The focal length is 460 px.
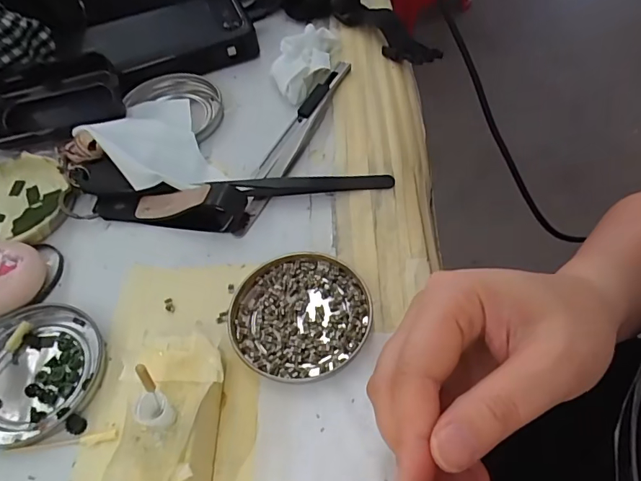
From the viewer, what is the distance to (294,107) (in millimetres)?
362

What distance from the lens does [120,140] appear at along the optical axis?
1.080ft

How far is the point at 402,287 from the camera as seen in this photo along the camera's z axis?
0.27 m

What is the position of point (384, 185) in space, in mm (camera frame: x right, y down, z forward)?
(44, -36, 310)

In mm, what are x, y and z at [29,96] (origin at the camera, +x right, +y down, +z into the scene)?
(-221, -109, 376)

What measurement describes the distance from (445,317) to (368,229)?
0.13 m

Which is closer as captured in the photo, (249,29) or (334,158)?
(334,158)

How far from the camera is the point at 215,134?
14.05 inches

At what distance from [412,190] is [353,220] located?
1.77 inches

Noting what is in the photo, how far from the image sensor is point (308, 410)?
23.3cm

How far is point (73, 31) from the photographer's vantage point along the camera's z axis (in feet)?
1.36

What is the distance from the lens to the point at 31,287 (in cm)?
28.2

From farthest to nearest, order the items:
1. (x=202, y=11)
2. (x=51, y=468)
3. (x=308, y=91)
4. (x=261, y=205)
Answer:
(x=202, y=11), (x=308, y=91), (x=261, y=205), (x=51, y=468)

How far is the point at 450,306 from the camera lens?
0.17 m

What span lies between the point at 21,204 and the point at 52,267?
0.234 ft

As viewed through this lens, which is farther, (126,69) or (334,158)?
(126,69)

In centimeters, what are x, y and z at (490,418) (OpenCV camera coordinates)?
(5.7, 6.0, 14.6)

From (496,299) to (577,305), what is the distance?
1.31 inches

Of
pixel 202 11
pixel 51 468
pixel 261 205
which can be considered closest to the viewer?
pixel 51 468

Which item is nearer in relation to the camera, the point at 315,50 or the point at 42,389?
the point at 42,389

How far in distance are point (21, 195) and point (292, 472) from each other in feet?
0.91

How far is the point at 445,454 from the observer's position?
14.1 centimetres

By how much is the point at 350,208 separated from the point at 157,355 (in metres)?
0.15
